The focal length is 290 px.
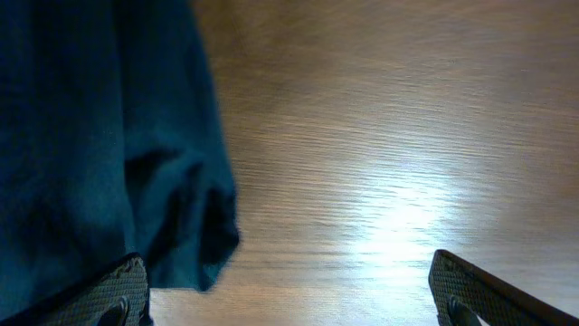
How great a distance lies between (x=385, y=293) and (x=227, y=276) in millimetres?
100

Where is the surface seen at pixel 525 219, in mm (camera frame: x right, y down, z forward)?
(135, 32, 168)

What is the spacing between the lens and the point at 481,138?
0.140m

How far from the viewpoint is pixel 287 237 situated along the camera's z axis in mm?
158

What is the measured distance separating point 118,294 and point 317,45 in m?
0.106

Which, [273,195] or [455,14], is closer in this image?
[455,14]

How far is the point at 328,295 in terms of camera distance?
7.17 inches

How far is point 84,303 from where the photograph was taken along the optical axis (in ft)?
0.222

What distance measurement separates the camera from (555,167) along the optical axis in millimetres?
152

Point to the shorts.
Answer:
(172, 226)

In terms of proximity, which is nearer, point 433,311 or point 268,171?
point 268,171

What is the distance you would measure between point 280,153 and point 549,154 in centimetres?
13.7

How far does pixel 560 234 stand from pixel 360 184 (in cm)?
13.6

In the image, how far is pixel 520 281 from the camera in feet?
0.633

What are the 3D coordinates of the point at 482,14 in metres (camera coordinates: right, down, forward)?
(0.075, -0.058, 0.114)

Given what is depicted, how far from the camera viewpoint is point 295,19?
110mm

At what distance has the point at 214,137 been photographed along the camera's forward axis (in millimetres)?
124
